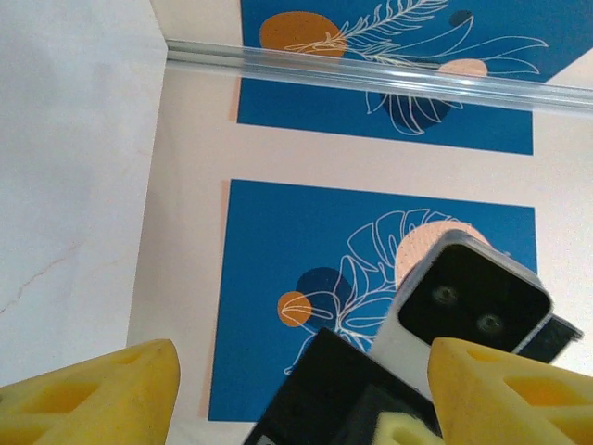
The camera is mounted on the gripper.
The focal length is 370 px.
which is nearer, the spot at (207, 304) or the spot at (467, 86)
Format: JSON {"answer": "spot at (207, 304)"}
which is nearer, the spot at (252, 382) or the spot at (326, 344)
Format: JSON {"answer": "spot at (326, 344)"}
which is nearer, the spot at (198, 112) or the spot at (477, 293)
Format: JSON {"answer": "spot at (477, 293)"}
